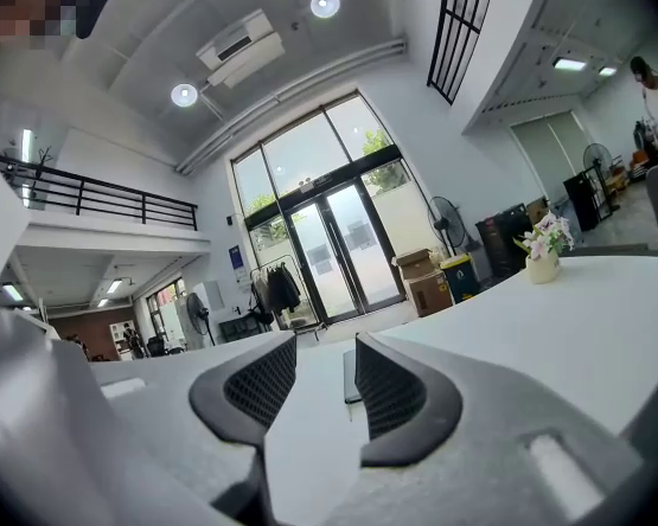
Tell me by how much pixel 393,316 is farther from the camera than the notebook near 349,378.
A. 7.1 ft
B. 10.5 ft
A.
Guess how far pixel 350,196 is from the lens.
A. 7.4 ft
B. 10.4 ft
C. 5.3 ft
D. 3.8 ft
B.
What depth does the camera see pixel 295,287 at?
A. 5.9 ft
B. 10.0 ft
B.
